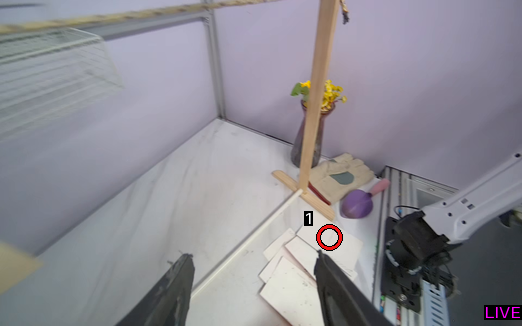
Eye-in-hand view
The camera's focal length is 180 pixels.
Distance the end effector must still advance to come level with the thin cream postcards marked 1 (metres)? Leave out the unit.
0.280

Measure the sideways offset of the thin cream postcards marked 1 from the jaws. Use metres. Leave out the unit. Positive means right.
+0.191

